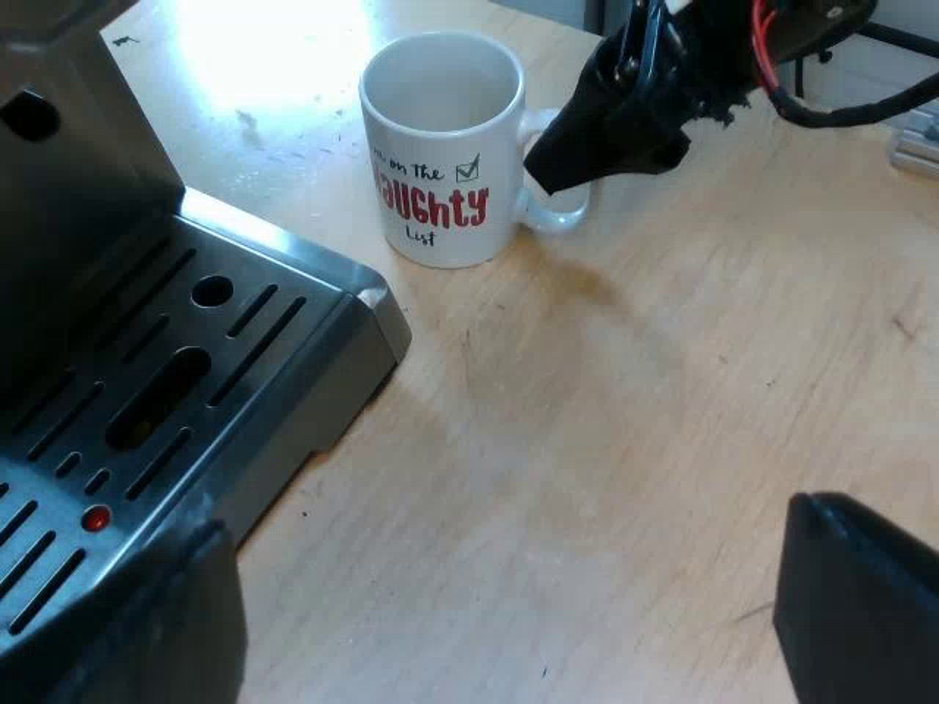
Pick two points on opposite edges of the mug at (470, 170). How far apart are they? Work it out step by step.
Real size ≈ 11.7 cm
Edges: (425, 34), (498, 252)
Size in the image = √((498 − 425)² + (252 − 34)²) = 230 px
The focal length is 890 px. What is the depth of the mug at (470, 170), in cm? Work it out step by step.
Distance = focal length × real size ÷ size in the image = 890 × 11.7 ÷ 230 = 45.3 cm
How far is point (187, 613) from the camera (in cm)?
9.9
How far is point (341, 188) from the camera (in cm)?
52.7
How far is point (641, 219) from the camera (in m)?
0.507
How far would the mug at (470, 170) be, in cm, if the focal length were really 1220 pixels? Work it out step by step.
Distance = focal length × real size ÷ size in the image = 1220 × 11.7 ÷ 230 = 62.1 cm
